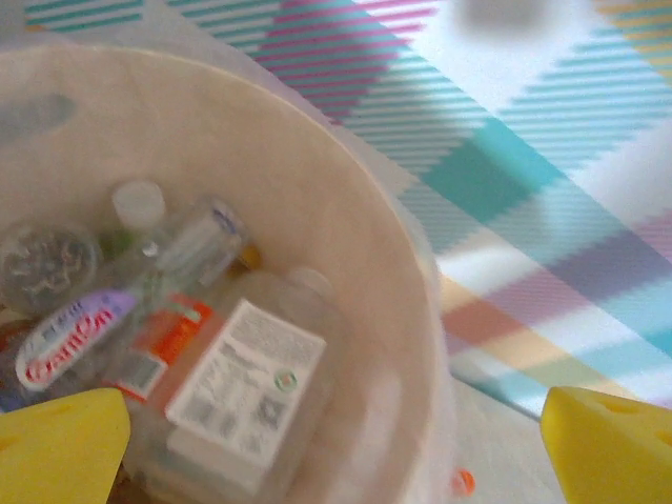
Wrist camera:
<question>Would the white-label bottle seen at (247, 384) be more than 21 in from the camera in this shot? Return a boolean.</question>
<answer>False</answer>
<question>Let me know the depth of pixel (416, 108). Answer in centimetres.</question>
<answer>33.0</answer>
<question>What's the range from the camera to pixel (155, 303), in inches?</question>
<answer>9.9</answer>
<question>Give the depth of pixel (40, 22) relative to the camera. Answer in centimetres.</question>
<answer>33.9</answer>
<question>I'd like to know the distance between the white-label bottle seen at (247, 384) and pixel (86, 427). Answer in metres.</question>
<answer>0.164</answer>
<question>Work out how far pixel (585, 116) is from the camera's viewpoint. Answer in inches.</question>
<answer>12.0</answer>
